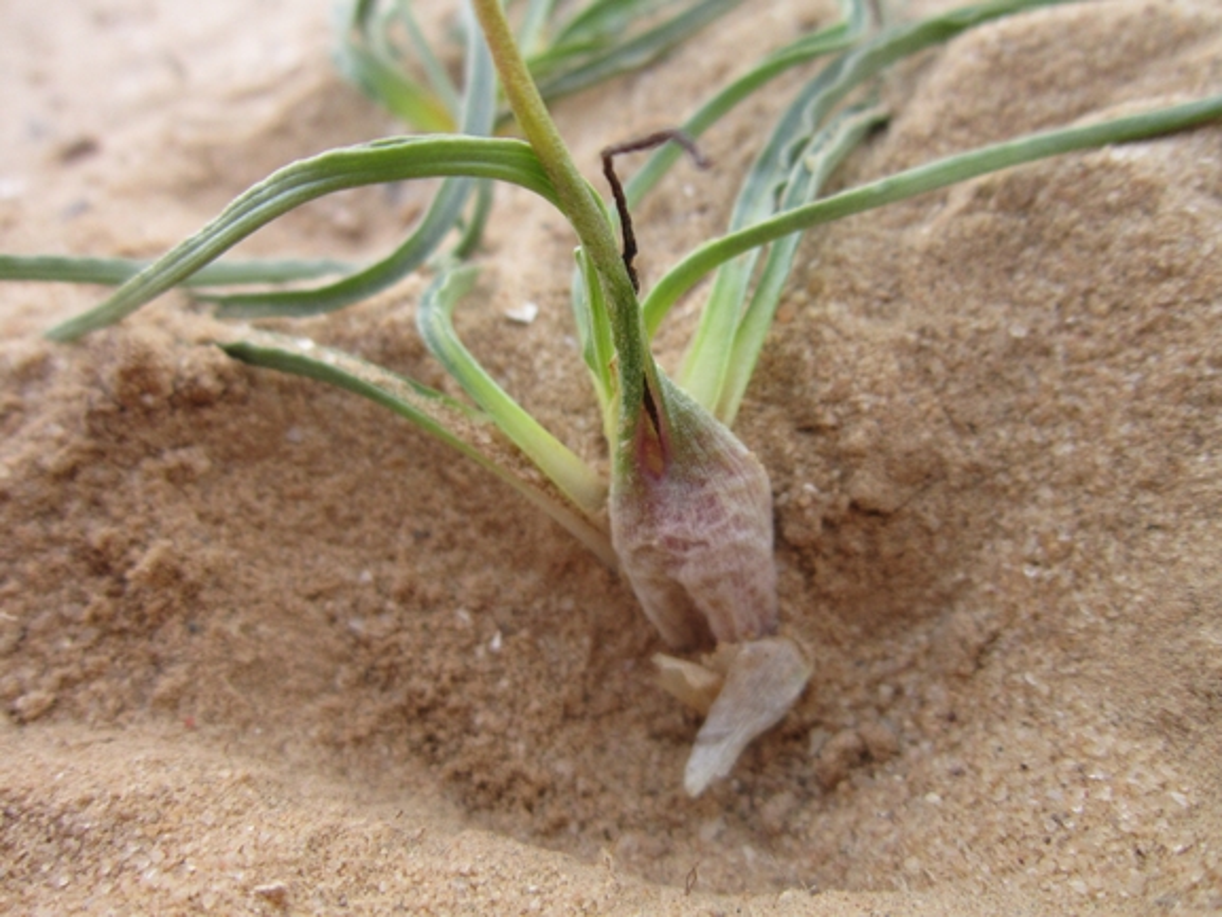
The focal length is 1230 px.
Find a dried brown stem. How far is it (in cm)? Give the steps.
Location: (621, 191)
Edge pixels: (634, 289), (659, 132)
Size in pixels = sqrt((659 - 634)**2 + (289 - 132)**2) = 159 px
Real size ~ 1.2 cm
Depth = focal length * real size / size in pixels = 1230 * 1.2 / 159 = 9.3 cm
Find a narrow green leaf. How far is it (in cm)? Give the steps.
Location: (306, 191)
Edge pixels: (47, 335), (517, 140)
Size in pixels = sqrt((517 - 47)**2 + (335 - 140)**2) = 509 px
Real size ~ 3.8 cm
Depth = focal length * real size / size in pixels = 1230 * 3.8 / 509 = 9.2 cm
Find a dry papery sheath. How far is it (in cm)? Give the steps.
Location: (704, 572)
Edge pixels: (661, 378), (742, 750)
Size in pixels = sqrt((742 - 661)**2 + (750 - 378)**2) = 381 px
Real size ~ 3.2 cm
Depth = focal length * real size / size in pixels = 1230 * 3.2 / 381 = 10.3 cm
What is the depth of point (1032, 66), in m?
0.133
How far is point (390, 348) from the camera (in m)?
0.126
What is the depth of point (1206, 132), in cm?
11.8
